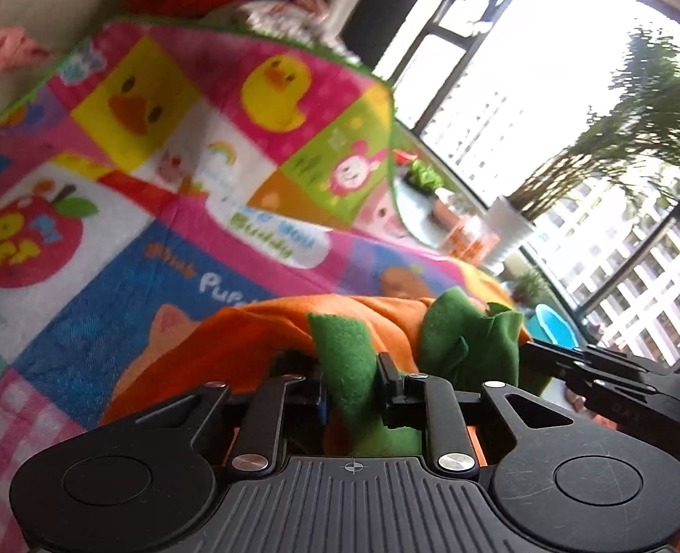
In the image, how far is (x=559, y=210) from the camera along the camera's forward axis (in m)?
1.892

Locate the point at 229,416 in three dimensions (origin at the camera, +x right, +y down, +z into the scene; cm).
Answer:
(-3.0, 3.7, 8.6)

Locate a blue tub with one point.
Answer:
(552,328)

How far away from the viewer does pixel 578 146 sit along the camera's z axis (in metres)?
1.459

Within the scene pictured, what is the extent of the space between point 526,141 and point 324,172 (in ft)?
7.130

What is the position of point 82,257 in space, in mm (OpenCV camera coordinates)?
(-219, -16, 239)

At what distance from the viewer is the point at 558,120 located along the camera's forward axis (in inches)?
74.42

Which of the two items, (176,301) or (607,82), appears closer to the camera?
(176,301)

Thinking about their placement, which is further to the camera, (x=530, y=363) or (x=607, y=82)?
(x=607, y=82)

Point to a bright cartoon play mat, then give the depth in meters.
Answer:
(132, 192), 0.310 meters

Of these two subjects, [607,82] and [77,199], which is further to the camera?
[607,82]

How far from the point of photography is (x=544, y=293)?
176.6 centimetres

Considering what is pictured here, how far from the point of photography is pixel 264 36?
455mm

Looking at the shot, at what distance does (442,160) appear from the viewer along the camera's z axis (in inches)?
100.37

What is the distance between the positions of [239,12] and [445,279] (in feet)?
2.179

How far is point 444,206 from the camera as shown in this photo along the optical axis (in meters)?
2.104

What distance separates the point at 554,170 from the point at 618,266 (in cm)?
69.7

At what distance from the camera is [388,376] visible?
0.112 metres

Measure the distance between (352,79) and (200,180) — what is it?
0.999 feet
